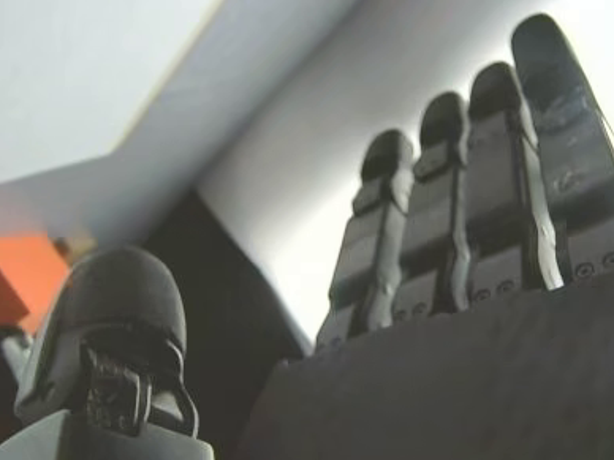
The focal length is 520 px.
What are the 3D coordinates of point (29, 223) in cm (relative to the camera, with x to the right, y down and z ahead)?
(-18.5, -0.4, 38.4)

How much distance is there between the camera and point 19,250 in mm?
391

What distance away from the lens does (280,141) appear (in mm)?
480

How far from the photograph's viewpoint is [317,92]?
0.440 metres

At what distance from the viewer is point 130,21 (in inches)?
9.44

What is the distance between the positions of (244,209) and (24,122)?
28.2cm

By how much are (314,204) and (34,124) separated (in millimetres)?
255

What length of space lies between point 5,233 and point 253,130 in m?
0.211

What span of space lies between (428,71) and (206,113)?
0.167 m

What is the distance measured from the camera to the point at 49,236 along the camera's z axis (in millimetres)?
435

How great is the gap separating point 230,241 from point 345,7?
0.992 ft

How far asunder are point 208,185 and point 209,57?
0.240 meters

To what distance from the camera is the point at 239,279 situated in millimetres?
609

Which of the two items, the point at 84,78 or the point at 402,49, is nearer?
the point at 84,78

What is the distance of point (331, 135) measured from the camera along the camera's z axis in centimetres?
44.7

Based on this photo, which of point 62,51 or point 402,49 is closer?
point 62,51

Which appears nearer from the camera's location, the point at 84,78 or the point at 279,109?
the point at 84,78

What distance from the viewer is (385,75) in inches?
15.76

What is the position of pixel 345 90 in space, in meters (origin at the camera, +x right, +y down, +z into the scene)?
(0.032, -0.113, 0.424)

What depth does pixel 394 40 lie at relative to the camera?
387 mm

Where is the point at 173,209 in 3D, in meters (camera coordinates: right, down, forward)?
(-0.144, -0.022, 0.602)
